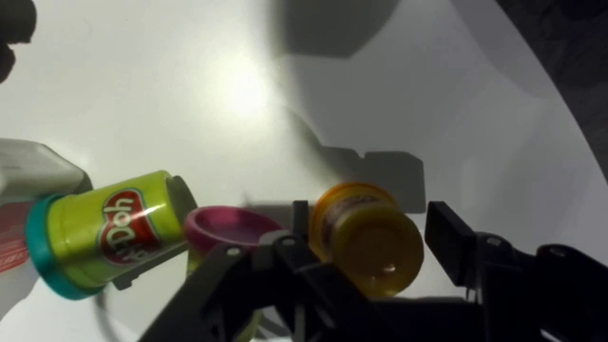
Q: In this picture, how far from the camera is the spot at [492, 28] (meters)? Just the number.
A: 0.191
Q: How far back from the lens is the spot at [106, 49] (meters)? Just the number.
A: 0.187
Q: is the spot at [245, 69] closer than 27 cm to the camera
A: yes
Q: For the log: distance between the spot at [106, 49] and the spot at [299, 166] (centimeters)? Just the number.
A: 12.1
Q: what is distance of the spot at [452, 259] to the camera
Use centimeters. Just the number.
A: 13.9
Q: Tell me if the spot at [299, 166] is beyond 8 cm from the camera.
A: yes
